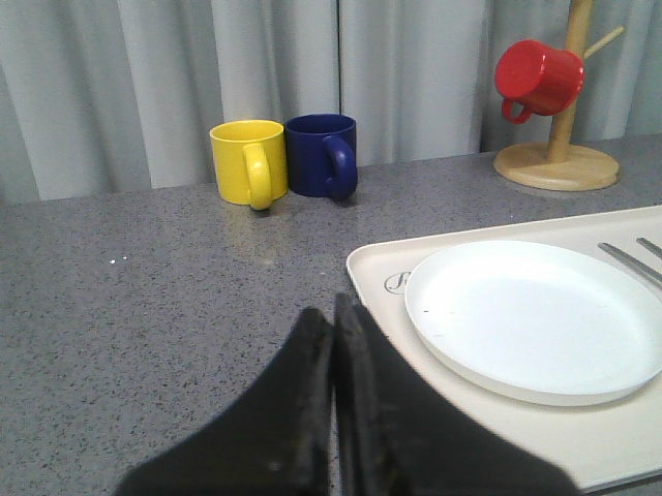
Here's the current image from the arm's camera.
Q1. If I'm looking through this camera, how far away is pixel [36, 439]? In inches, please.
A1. approximately 12.4 in

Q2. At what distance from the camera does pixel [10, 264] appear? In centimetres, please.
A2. approximately 51.0 cm

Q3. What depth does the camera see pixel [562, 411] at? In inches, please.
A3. approximately 12.4 in

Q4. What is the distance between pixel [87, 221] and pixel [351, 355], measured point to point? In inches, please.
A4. approximately 22.5 in

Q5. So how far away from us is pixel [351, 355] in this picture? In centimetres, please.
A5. approximately 9.7 cm

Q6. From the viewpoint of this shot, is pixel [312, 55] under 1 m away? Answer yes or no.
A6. yes

